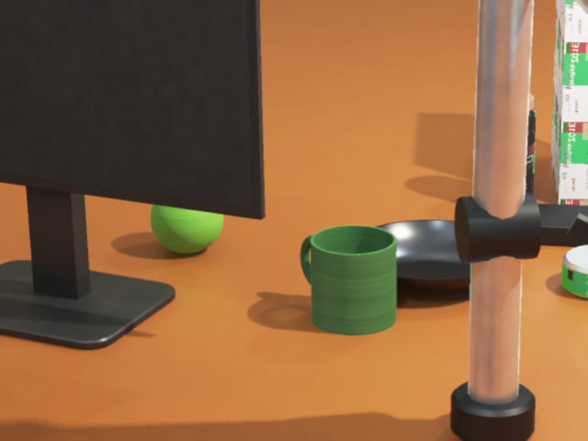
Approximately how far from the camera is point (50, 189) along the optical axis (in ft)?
5.496

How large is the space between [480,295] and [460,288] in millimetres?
328

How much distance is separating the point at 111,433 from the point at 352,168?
78.6cm

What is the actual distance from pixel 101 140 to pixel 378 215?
0.462 m

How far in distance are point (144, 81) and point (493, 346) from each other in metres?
0.439

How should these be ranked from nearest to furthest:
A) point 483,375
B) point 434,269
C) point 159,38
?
point 483,375 → point 159,38 → point 434,269

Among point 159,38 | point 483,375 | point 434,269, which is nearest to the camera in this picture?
point 483,375

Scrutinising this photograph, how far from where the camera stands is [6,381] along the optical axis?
5.095 feet

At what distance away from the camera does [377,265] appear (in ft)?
5.317

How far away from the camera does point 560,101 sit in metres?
1.980

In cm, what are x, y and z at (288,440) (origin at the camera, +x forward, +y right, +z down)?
(142.9, -0.4, 19.1)

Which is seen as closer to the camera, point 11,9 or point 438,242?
point 11,9

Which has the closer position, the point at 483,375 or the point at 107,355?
the point at 483,375

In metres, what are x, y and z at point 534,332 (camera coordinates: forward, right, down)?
(1.640, 0.240, 0.111)

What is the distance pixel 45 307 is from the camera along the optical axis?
169.8 cm

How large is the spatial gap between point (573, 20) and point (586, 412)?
0.609 m

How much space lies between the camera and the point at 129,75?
158.9cm

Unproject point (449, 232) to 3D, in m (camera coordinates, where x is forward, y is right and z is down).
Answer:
(1.843, 0.175, 0.014)

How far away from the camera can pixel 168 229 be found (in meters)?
1.829

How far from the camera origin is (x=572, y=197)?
78.38 inches

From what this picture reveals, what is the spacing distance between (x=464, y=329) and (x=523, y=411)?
253mm

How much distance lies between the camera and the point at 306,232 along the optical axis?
192.4 centimetres

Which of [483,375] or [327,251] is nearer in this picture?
[483,375]
